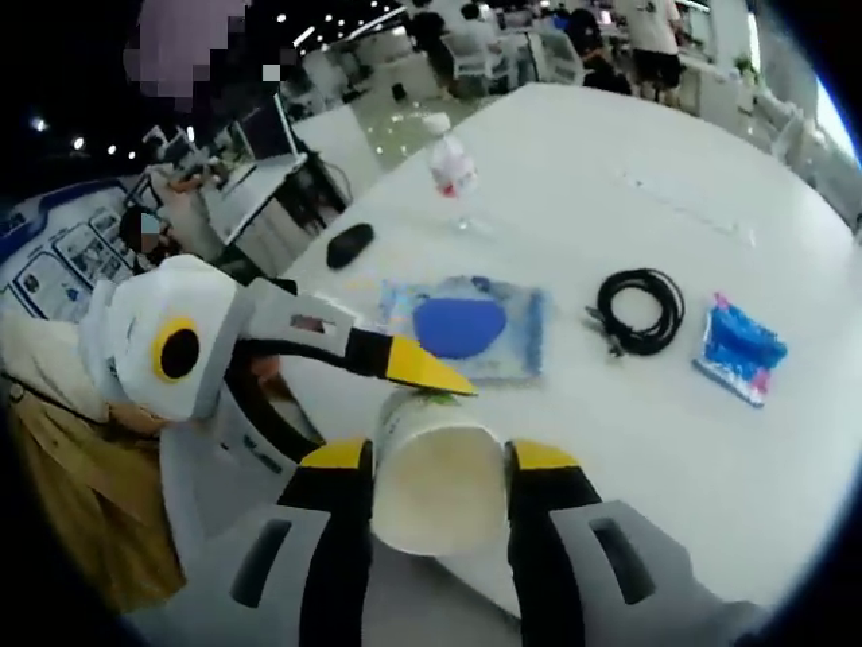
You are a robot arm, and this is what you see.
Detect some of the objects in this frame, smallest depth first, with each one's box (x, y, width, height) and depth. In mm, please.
1. coiled black cable: [587, 268, 99, 88], 233 mm
2. blue wet wipes pack: [380, 276, 167, 105], 303 mm
3. clear plastic bottle: [423, 113, 55, 119], 329 mm
4. black computer mouse: [326, 224, 48, 46], 451 mm
5. computer monitor: [241, 94, 57, 66], 488 mm

